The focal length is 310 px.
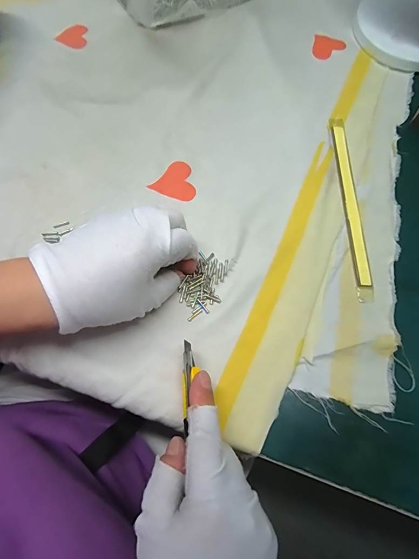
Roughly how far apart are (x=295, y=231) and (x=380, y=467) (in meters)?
0.201

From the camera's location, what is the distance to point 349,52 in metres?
0.381

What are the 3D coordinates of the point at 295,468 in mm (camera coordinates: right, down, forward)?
(65, 145, 241)

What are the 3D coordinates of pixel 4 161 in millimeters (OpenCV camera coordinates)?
(-210, -120, 322)

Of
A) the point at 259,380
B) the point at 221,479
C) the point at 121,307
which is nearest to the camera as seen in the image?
the point at 221,479

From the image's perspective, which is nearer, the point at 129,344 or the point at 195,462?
the point at 195,462

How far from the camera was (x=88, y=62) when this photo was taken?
37.7 centimetres

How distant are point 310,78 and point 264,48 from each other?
6.9cm

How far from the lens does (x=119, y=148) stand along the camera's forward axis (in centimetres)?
32.8

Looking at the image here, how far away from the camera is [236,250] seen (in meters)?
0.293

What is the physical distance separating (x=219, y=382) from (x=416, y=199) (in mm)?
264

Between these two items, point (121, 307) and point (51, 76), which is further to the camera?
point (51, 76)

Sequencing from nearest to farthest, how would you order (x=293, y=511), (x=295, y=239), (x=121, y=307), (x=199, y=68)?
(x=121, y=307) < (x=295, y=239) < (x=199, y=68) < (x=293, y=511)

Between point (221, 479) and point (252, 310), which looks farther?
point (252, 310)

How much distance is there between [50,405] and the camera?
370mm

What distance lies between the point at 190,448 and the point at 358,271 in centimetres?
20.7

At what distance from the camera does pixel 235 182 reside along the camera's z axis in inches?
12.48

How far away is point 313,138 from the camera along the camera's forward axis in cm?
33.5

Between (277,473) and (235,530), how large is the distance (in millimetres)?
886

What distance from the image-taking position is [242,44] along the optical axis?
1.254 ft

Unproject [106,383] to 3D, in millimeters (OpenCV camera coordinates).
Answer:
(-83, 83, 252)

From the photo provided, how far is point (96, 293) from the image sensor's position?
0.206 metres

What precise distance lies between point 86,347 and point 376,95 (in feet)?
1.345
